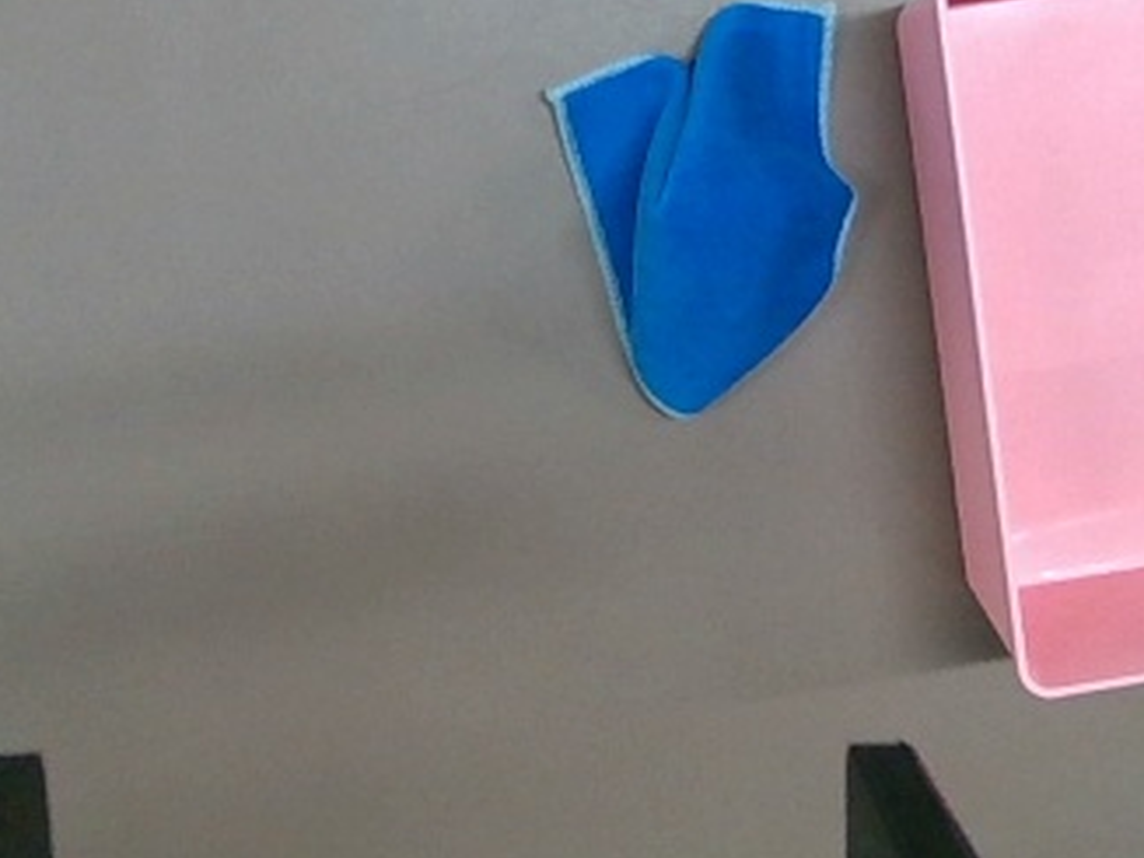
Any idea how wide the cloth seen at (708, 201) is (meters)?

about 0.121 m

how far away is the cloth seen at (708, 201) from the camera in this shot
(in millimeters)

about 616 mm

